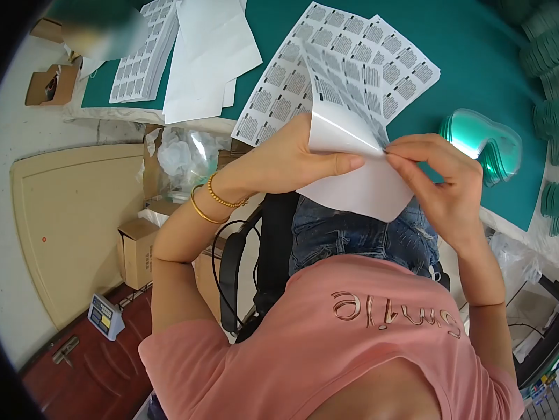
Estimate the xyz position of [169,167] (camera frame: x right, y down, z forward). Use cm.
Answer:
(-44.5, -16.9, 77.8)

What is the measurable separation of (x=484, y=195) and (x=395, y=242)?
0.626 feet

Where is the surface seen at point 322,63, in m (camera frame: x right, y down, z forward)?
(0.042, -0.164, 0.197)

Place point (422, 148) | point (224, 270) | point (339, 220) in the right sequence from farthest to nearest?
point (224, 270) > point (339, 220) > point (422, 148)

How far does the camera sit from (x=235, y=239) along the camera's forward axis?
0.491 metres

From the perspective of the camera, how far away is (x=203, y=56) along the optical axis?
0.286m

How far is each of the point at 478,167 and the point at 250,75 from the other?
1.044 feet

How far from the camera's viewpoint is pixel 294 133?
16.9 centimetres

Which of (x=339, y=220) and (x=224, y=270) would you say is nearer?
(x=339, y=220)

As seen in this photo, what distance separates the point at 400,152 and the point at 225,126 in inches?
10.45

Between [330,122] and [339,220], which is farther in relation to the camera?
[339,220]

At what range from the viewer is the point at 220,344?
17.7cm

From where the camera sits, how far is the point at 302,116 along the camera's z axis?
6.58 inches

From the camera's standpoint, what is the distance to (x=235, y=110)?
0.990ft

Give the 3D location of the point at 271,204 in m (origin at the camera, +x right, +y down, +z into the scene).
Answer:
(-0.022, -0.014, 0.591)

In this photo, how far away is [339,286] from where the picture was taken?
0.195 metres

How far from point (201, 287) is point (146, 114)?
1.002 meters

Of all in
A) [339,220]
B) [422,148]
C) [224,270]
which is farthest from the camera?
[224,270]

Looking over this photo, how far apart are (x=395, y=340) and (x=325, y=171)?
15.8cm

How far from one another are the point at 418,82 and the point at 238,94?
26.5 centimetres

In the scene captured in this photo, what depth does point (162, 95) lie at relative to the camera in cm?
32.3

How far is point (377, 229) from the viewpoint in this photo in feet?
1.118
